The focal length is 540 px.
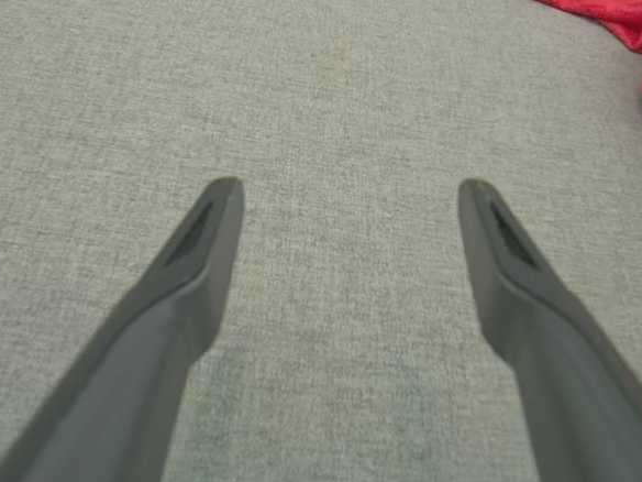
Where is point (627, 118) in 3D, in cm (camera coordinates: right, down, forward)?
(13.8, -5.5, 22.8)

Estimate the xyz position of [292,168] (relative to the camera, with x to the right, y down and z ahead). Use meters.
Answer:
(-0.009, -0.025, 0.180)

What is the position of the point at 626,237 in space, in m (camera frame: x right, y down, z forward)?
(0.110, -0.002, 0.189)

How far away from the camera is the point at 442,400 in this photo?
0.149 m

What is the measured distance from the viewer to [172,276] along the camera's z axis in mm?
82

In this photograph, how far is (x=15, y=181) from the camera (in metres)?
0.161

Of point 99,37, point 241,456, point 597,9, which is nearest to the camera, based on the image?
point 241,456

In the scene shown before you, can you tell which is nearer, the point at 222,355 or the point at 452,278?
the point at 222,355

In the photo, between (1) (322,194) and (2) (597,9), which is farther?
(2) (597,9)

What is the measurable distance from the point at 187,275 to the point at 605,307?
14.4 centimetres

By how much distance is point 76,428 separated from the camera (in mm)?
66

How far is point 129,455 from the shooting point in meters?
0.068

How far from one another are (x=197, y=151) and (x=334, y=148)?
0.048m

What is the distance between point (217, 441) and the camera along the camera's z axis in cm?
13.6

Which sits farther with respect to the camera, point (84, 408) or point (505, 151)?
point (505, 151)

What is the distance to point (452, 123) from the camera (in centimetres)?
20.6

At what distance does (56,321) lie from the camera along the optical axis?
0.142 meters

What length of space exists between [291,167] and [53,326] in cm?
8.5

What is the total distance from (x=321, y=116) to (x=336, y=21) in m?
0.066

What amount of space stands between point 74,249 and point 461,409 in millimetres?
115

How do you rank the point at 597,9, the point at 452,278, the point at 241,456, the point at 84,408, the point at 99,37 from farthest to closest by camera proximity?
the point at 597,9 → the point at 99,37 → the point at 452,278 → the point at 241,456 → the point at 84,408

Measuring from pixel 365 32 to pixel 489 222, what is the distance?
0.565ft

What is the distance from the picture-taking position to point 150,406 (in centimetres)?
7.3
